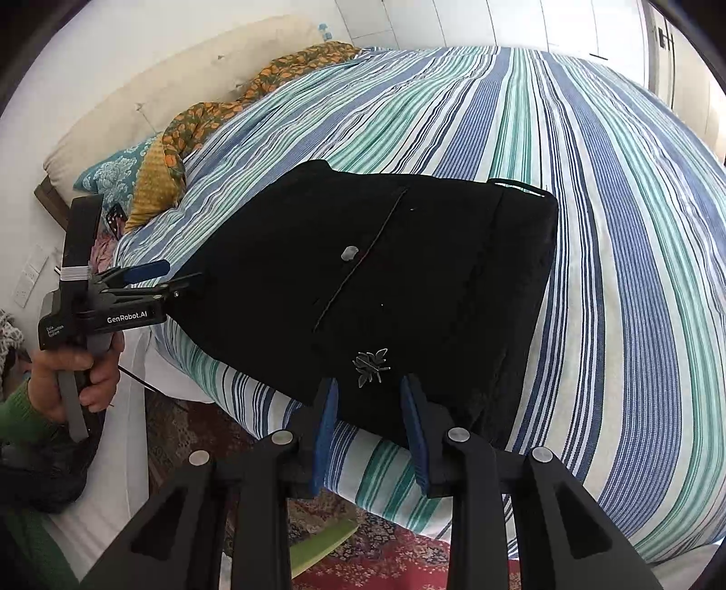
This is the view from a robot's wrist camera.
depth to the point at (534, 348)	14.8 cm
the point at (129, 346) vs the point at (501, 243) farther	the point at (129, 346)
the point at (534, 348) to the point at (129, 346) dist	48.0 cm
